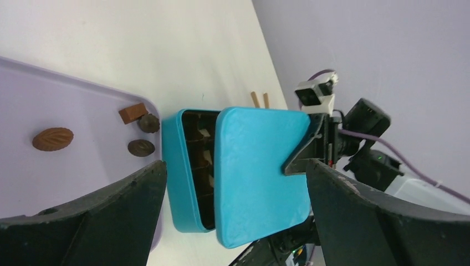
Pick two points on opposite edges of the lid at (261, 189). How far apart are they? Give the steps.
Real size ≈ 18.0 cm
Endpoints: (261, 108), (262, 237)
Apparent size = √((262 - 261)² + (237 - 108)²) = 129 px
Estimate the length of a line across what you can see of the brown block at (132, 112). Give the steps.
Real size ≈ 3.5 cm
Endpoints: (122, 118), (145, 106)
Apparent size = √((145 - 122)² + (118 - 106)²) = 26 px
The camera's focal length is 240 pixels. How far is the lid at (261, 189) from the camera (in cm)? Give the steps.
Distance from the camera = focal length × real size / apparent size = 240 × 18.0 / 129 = 33.5 cm
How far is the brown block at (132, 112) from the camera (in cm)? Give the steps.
Distance from the camera = focal length × real size / apparent size = 240 × 3.5 / 26 = 32.3 cm
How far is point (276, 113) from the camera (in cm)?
35.0
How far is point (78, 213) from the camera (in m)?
0.069
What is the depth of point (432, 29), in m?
0.608
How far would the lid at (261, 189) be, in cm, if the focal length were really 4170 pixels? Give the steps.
Distance from the camera = focal length × real size / apparent size = 4170 × 18.0 / 129 = 581.9 cm
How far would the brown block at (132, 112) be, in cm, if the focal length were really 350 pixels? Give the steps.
Distance from the camera = focal length × real size / apparent size = 350 × 3.5 / 26 = 47.1 cm
